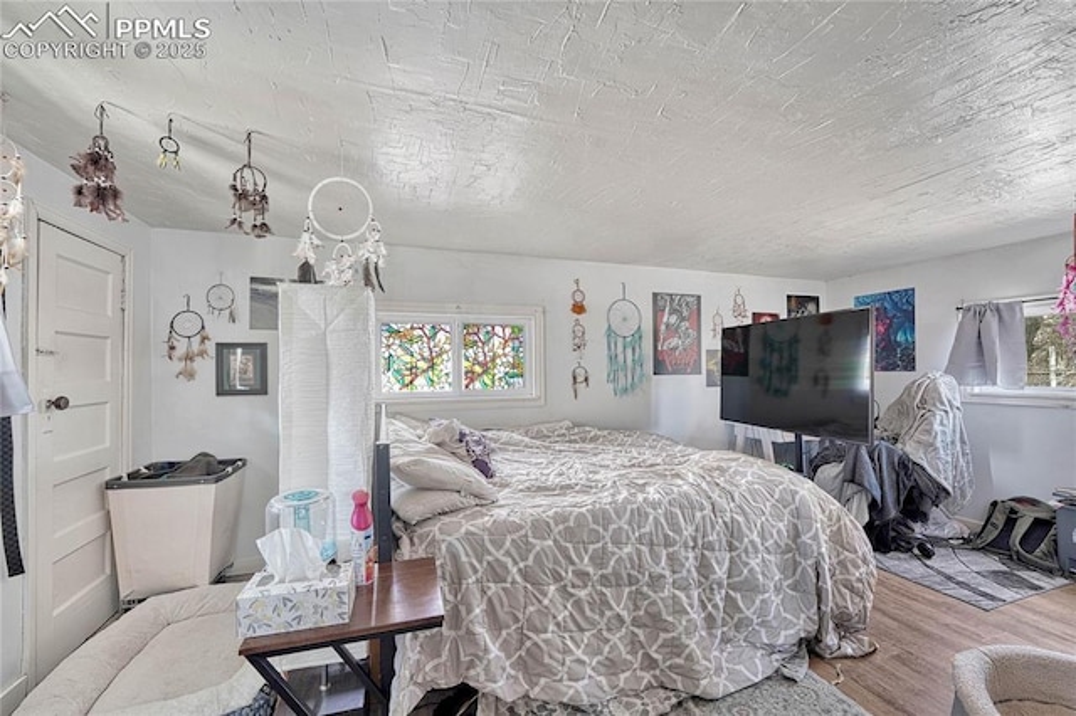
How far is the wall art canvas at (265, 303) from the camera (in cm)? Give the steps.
Edge pixels: (267, 277), (264, 330)
True size ≈ 36.8 cm
Size in the image = √((267 − 264)² + (330 − 277)²) = 53 px
Focal length ≈ 450 px
Distance from the camera = focal length × true size / size in the image = 450 × 36.8 / 53 = 312.5 cm
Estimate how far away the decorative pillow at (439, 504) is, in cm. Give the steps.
Edge pixels: (392, 494), (489, 502)
True size ≈ 37.8 cm
Size in the image = √((489 − 392)² + (502 − 494)²) = 97 px
Distance from the camera = focal length × true size / size in the image = 450 × 37.8 / 97 = 175.4 cm
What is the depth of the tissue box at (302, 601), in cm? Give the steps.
Edge pixels: (236, 606), (355, 593)
True size ≈ 26.1 cm
Size in the image = √((355 − 236)² + (606 − 593)²) = 120 px
Distance from the camera = focal length × true size / size in the image = 450 × 26.1 / 120 = 97.9 cm
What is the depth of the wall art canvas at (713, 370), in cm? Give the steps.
Edge pixels: (713, 349), (712, 387)
True size ≈ 37.8 cm
Size in the image = √((713 − 712)² + (387 − 349)²) = 38 px
Distance from the camera = focal length × true size / size in the image = 450 × 37.8 / 38 = 447.6 cm
